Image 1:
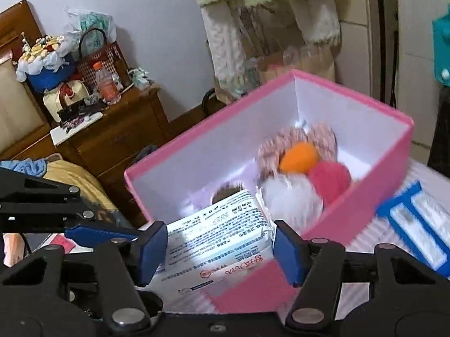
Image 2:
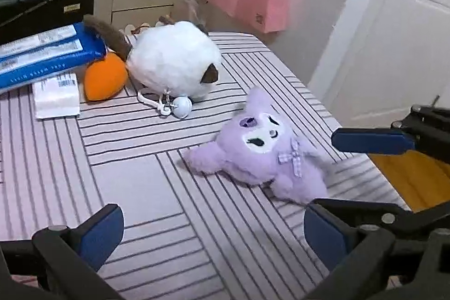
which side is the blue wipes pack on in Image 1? right
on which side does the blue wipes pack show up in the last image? left
